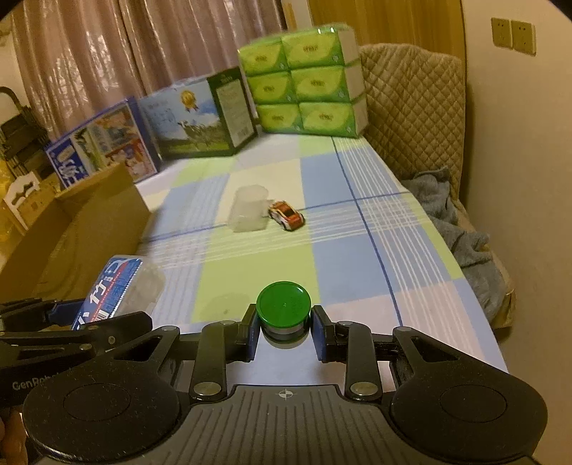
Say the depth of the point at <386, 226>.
0.336 metres
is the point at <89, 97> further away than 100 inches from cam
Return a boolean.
false
